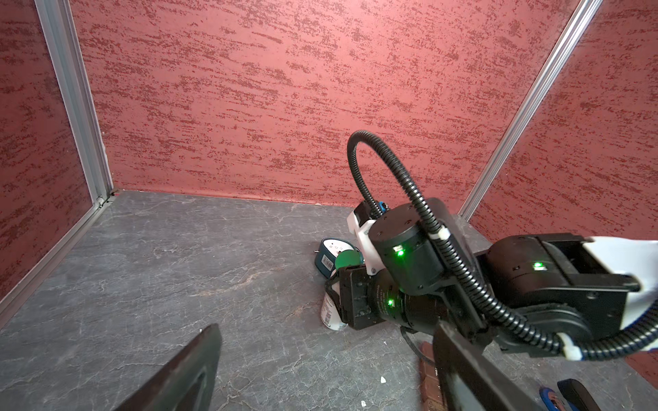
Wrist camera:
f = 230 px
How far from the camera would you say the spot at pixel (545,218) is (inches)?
About 28.4in.
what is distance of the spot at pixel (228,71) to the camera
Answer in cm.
About 52.4cm.
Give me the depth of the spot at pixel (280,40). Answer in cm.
About 51.6cm.
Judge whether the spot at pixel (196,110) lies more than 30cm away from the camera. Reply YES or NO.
YES.
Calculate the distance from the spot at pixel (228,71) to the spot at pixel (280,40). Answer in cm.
About 13.4cm.
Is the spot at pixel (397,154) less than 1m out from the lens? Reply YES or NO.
YES.
